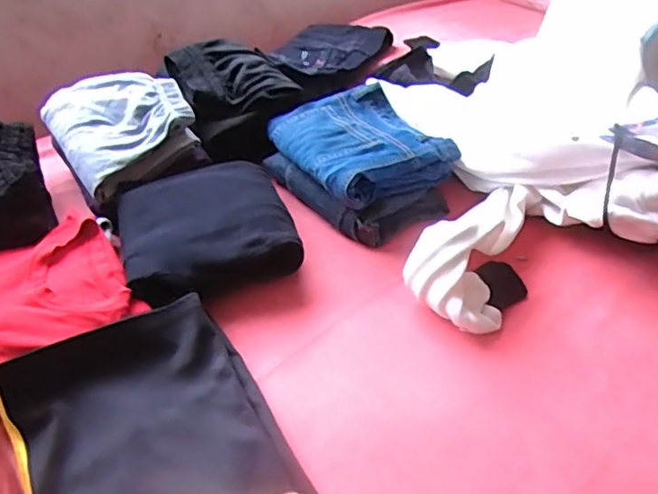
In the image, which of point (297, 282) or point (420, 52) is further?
point (420, 52)

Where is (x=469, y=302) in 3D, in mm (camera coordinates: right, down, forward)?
(164, 65, 680)

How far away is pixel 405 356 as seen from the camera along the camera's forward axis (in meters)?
0.659

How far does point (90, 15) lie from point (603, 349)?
1.078m

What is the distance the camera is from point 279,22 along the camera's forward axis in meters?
1.453

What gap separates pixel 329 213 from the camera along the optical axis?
2.682 feet

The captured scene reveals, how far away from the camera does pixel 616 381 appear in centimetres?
60.9

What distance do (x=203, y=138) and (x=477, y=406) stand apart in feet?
1.770

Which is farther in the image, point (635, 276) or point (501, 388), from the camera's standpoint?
point (635, 276)

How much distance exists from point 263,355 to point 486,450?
26.0cm

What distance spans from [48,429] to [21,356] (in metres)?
0.082

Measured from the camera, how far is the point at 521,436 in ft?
1.864

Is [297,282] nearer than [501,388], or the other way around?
[501,388]

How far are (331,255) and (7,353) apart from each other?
0.397 metres

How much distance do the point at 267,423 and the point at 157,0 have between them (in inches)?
38.65

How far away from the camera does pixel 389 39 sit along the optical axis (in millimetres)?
1264

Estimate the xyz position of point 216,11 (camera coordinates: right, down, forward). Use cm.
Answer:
(-25.9, -54.5, 133.6)

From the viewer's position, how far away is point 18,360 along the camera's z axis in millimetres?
591

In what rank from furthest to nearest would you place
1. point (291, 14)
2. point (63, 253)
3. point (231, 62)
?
point (291, 14) → point (231, 62) → point (63, 253)

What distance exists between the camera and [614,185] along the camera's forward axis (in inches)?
28.02

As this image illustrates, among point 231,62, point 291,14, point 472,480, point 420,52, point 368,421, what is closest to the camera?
point 472,480

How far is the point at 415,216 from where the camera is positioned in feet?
2.746

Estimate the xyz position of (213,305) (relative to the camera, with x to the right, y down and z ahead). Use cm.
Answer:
(-13.8, 7.0, 69.1)
